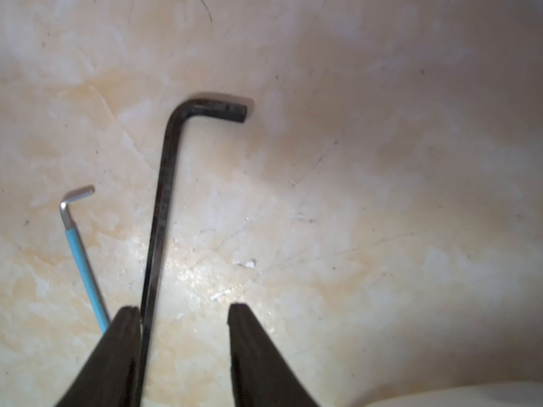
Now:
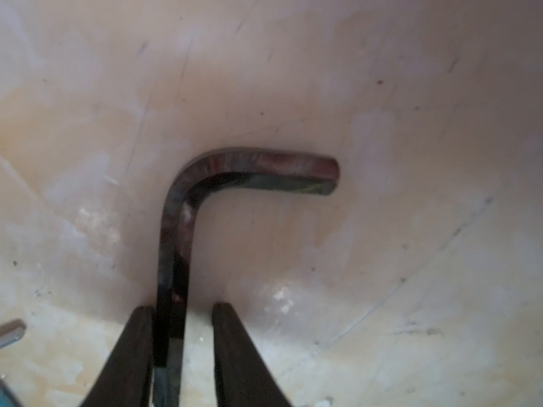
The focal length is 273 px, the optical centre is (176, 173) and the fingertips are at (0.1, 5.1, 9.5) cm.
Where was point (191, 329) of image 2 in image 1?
[179, 201]
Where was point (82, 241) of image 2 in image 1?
[131, 143]
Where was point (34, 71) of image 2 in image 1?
[123, 60]
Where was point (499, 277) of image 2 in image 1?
[347, 190]
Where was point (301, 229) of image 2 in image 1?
[239, 148]
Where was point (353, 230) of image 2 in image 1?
[265, 152]
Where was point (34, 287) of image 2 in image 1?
[103, 167]
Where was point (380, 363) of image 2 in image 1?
[282, 239]
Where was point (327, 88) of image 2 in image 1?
[252, 78]
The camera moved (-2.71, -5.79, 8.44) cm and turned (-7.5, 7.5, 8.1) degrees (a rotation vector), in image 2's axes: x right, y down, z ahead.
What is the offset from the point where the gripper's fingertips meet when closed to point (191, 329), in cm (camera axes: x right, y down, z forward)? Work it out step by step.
In image 1: (179, 201)
Lens distortion: small
Without the rotation = (179, 201) rotated by (7.5, -7.5, -8.1) degrees = (145, 167)
Disparity in y = 167 - 329 = -162 px
Pixels from centre = 167 - 173 = -6 px
Depth = (focal length * move down - pixels from centre * move ahead) / disparity = (273 * (-5.79) - (-6) * 8.44) / (-162) = (-1580.67 - (-50.64)) / (-162) = -1530.03 / (-162) = 9.4 cm
Right of the camera ≈ 0.5 cm
Down from the camera ≈ 5.0 cm
From the fingertips = (right, down, depth) - fingertips = (0.5, 5.0, 9.4) - (0.1, 5.1, 9.5) = (0.4, -0.1, -0.1) cm
Between the fingers? yes
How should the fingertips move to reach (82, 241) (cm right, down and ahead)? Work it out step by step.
In image 1: (131, 143)
Lens distortion: small
Without the rotation = (131, 143) rotated by (7.5, -7.5, -8.1) degrees = (85, 114)
Disparity in y = 114 - 241 = -127 px
Pixels from centre = 114 - 173 = -59 px
Depth = (focal length * move down - pixels from centre * move ahead) / disparity = (273 * (-5.79) - (-59) * 8.44) / (-127) = (-1580.67 - (-497.96)) / (-127) = -1082.71 / (-127) = 8.5 cm
Right of the camera = (x - centre x) * depth / focal length = (82 - 176) * 8.5 / 273 = -2.9 cm
Down from the camera = (y - centre y) * depth / focal length = (241 - 173) * 8.5 / 273 = 2.1 cm
From the fingertips = (right, down, depth) - fingertips = (-2.9, 2.1, 8.5) - (0.1, 5.1, 9.5) = (-3.0, -3.0, -1.0) cm
Between the fingers? no
